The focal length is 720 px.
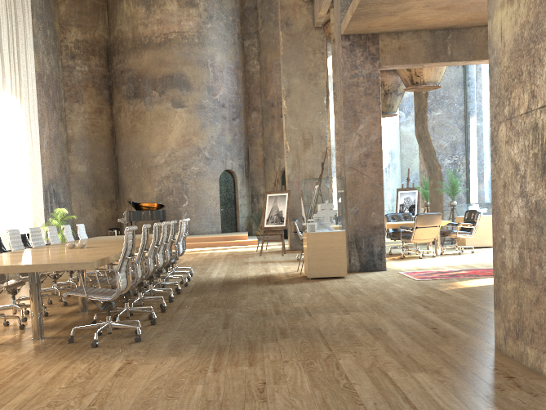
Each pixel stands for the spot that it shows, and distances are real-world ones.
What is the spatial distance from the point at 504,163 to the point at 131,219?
63.8 ft

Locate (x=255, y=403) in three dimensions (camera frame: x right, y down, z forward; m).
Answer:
(-0.10, 1.14, 4.04)

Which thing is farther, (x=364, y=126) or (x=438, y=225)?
(x=438, y=225)

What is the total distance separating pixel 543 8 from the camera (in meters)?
4.44

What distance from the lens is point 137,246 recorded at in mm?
8205

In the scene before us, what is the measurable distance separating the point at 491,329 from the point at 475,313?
936 mm

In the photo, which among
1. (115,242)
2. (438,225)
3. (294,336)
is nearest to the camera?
(294,336)

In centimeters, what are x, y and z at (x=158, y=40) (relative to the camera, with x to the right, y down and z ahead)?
(-400, -570, 2531)

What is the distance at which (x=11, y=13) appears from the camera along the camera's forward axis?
767 inches

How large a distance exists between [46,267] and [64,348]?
0.80m

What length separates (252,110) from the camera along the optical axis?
27.3 m

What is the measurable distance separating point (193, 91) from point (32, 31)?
19.8ft

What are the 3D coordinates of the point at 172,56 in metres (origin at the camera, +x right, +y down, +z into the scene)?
(-3.51, -5.13, 25.28)

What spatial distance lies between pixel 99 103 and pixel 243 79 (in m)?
5.40

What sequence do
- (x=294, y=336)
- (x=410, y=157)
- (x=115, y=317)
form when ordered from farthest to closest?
(x=410, y=157) > (x=115, y=317) > (x=294, y=336)

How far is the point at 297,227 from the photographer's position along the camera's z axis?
1480 centimetres

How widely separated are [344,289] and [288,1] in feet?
37.1

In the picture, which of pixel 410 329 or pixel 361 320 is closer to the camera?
pixel 410 329

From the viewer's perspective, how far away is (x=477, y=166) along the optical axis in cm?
3002

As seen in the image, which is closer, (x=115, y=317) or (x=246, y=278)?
(x=115, y=317)

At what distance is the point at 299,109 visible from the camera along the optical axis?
18.9 metres

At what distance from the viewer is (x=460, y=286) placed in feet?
30.9

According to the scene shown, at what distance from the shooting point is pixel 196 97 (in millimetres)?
25412
